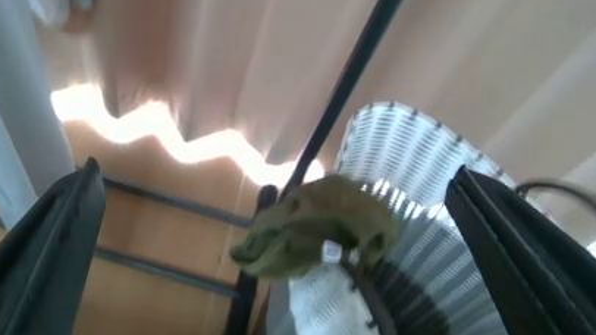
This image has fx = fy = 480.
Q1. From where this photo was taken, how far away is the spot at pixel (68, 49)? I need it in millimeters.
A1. Roughly 830 mm

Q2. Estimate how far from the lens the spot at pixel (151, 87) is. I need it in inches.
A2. Roughly 37.1 in

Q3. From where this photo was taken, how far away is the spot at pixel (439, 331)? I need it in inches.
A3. Roughly 31.8 in

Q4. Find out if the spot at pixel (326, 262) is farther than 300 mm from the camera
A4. Yes

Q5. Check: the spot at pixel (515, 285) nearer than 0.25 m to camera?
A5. Yes

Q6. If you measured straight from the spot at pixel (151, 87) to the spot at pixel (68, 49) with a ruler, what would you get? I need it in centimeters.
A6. Roughly 17.2 cm

